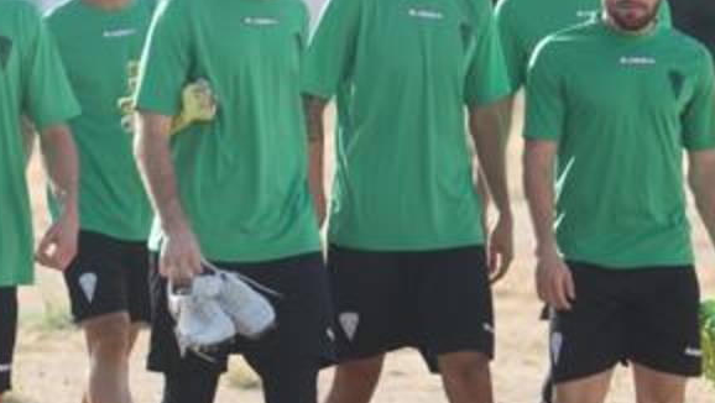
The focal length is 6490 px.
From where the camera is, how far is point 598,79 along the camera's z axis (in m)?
21.3

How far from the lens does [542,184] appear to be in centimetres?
2105

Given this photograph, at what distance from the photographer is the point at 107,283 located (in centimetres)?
2425

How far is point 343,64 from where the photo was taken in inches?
852

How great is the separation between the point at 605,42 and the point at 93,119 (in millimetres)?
3808

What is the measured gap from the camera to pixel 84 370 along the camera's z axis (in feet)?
115

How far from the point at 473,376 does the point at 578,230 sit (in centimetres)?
61

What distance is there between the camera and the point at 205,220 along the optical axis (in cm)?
2021

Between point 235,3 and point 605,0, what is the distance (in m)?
1.81

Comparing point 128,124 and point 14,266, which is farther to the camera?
point 128,124

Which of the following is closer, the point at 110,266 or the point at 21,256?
the point at 21,256

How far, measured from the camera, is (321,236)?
68.9ft

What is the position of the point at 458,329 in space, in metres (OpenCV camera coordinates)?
(0.33, 0.42, 21.35)

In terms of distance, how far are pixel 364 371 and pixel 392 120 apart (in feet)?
3.34

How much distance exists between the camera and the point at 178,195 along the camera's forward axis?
20.0 metres

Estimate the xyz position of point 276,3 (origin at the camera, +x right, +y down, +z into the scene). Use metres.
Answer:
(-0.25, -0.62, 20.22)

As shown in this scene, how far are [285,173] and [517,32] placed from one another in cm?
323

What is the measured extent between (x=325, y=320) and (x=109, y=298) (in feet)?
13.5

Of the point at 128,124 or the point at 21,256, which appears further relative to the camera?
the point at 128,124

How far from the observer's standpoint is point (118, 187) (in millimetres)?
24549

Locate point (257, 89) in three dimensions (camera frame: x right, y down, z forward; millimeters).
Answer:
(-307, -346, 20031)
